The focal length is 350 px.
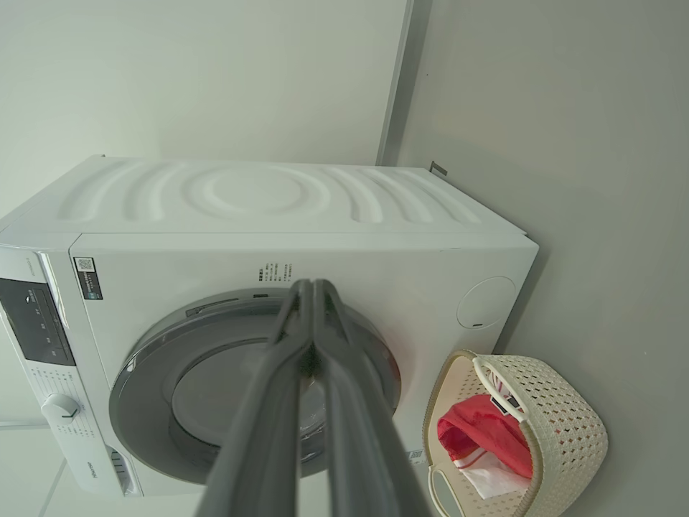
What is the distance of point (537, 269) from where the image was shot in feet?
2.002

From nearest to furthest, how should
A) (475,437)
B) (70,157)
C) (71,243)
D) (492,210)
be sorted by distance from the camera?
(71,243) < (475,437) < (492,210) < (70,157)

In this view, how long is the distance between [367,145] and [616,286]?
70.9cm

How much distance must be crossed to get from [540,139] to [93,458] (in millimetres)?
973

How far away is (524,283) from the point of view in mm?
632

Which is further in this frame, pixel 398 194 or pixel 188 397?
pixel 398 194

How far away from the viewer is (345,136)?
998 millimetres

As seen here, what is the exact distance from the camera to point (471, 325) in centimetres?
61.1

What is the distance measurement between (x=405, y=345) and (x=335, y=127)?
2.106 feet

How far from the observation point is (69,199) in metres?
0.515

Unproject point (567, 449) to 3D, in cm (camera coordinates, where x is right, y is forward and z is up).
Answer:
(27.8, 44.9, -23.9)

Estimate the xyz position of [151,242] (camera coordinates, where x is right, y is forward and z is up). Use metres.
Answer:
(-0.251, 0.429, 0.022)

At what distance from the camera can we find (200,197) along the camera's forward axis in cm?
56.5

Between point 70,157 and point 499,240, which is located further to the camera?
point 70,157

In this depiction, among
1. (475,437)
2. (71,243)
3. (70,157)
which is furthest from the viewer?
(70,157)

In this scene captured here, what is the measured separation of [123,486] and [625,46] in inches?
43.07

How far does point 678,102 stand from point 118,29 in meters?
1.014

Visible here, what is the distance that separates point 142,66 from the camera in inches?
31.70

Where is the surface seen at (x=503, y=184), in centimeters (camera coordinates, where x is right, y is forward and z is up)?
(29.2, 70.5, 13.7)

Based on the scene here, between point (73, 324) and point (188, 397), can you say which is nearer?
point (73, 324)

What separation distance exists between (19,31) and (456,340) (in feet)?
3.831

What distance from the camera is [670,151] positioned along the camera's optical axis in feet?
1.441

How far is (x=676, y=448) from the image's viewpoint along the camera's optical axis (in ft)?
1.303
